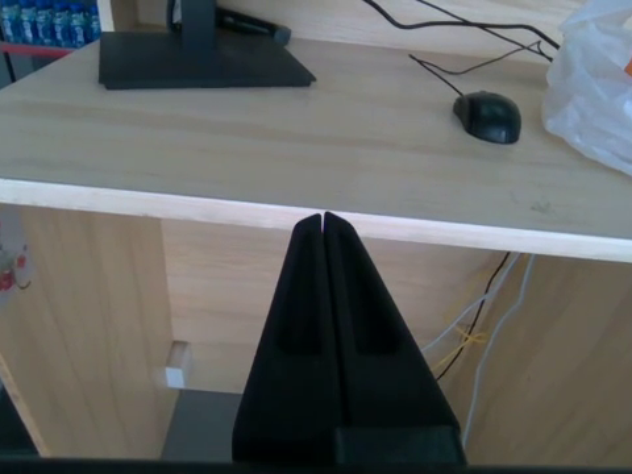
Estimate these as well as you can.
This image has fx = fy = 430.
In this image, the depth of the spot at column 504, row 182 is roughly 35.0 centimetres.
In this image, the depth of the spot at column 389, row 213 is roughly 29.0 centimetres.
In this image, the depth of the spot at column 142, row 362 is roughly 77.4 centimetres.
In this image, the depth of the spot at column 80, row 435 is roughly 53.1 centimetres.
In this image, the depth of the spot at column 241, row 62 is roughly 48.0 centimetres.
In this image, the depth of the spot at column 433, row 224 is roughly 29.0 centimetres.
